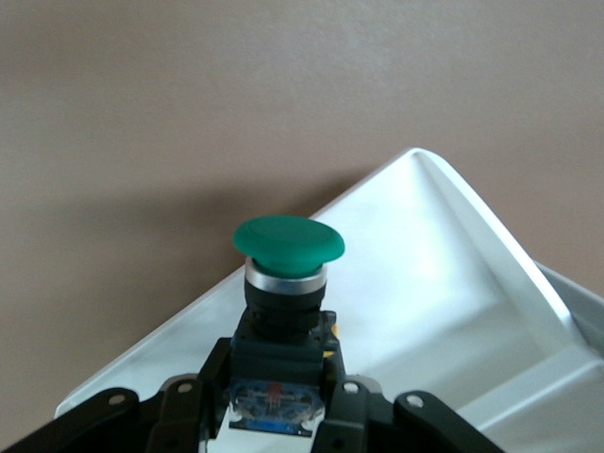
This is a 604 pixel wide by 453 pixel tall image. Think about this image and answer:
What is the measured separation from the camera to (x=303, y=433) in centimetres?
13.0

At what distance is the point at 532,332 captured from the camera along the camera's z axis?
0.260 m

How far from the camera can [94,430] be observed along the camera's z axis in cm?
9.7

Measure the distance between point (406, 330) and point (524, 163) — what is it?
154 mm

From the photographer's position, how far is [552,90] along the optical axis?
0.839 ft

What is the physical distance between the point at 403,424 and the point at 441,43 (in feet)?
0.783

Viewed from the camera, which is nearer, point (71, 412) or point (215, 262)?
point (71, 412)

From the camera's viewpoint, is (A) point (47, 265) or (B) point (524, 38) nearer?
(B) point (524, 38)

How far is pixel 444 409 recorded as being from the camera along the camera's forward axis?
10.5cm

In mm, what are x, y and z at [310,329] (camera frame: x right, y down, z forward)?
(2, 36, 129)

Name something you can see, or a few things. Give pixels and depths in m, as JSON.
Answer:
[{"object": "button", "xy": [287, 283], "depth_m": 0.118}]

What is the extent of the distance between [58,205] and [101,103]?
8.5 cm

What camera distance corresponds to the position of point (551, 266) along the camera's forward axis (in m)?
0.297

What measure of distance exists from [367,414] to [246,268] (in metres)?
0.059

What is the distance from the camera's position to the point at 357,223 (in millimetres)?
245

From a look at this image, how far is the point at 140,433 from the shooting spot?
10.5cm

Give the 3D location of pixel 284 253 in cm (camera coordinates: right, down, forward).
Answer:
(-0.6, 0.8, 11.7)

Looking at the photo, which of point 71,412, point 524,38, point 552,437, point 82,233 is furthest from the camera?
point 82,233
